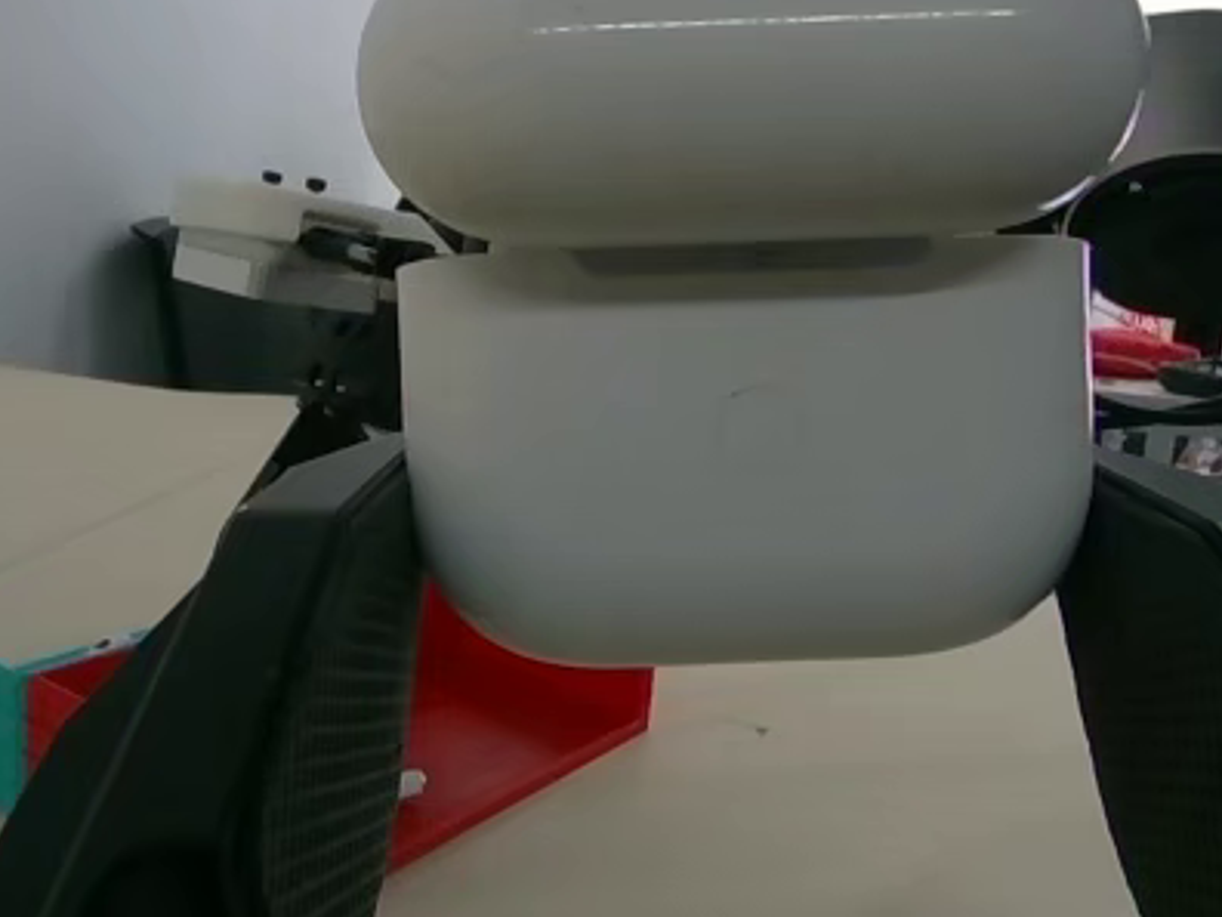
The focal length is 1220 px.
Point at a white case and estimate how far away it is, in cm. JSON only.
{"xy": [751, 291], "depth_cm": 8.6}
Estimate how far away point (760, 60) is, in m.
0.07
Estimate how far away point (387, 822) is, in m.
0.08
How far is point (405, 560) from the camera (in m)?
0.09
